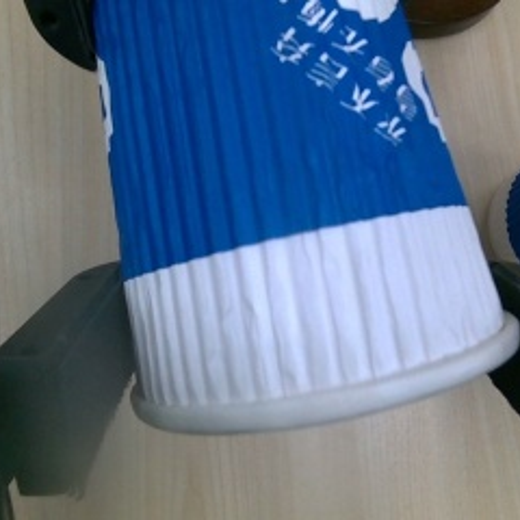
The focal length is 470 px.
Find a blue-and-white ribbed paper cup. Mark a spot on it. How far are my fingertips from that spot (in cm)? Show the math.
Where the fingertips would meet: pixel (300, 286), depth: about 11.2 cm
Blue-and-white ribbed paper cup: pixel (313, 302), depth: about 5.7 cm
Forward = object depth - fingertip depth = 5.7 - 11.2 = -5.5 cm
Right of the fingertips: about -0.3 cm
Down from the fingertips: about -0.1 cm
Straight-line distance = sqrt(forward^2 + right^2 + down^2) = sqrt((-5.5)^2 + (-0.3)^2 + (-0.1)^2) = 5.5 cm
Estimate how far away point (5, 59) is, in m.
0.193
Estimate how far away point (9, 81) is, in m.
0.192
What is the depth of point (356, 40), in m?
0.060
